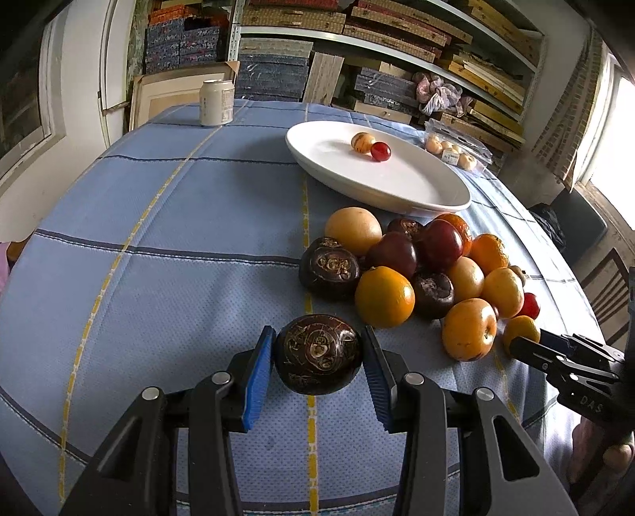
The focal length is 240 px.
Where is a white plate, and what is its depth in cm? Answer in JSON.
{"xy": [413, 183], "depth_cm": 31.0}
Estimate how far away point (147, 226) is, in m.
0.176
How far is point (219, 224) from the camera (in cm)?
19.4
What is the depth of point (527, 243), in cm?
30.5
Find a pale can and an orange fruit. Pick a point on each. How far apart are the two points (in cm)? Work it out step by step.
Pale can: pixel (217, 92), depth ≈ 30.4 cm
Orange fruit: pixel (384, 296), depth ≈ 13.7 cm
Difference across the image ≈ 37.8 cm
Depth difference = 30.4 - 13.7 = 16.7 cm
Total distance = sqrt(difference across the image^2 + depth difference^2) = sqrt(37.8^2 + 16.7^2) = 41.3 cm
